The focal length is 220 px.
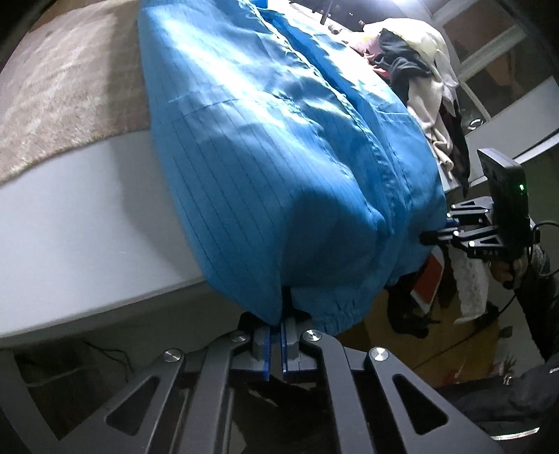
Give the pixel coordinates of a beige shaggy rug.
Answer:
(63,97)

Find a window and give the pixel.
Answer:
[489,59]

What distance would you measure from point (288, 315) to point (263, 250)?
3.6 cm

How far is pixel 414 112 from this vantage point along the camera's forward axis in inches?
12.19

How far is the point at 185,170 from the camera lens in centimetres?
8.0

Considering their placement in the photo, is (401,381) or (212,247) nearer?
(401,381)

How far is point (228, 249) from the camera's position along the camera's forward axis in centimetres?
8.3

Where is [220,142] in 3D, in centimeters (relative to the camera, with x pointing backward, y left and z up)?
(-7.8, 2.2, 3.7)

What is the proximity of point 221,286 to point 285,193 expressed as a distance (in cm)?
4.6

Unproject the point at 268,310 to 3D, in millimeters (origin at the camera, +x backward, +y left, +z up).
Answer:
(-91, 4, -33)

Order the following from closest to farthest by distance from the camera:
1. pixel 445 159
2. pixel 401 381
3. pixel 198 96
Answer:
pixel 401 381, pixel 198 96, pixel 445 159

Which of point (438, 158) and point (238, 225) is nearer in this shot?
point (238, 225)

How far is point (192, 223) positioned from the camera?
0.272ft

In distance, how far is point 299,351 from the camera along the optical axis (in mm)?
77

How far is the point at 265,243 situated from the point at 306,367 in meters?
0.050

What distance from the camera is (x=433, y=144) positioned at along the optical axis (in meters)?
0.310

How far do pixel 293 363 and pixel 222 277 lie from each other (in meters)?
0.045

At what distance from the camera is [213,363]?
6.3cm

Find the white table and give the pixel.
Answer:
[87,223]

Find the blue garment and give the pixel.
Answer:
(279, 167)

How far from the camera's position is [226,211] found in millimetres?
80
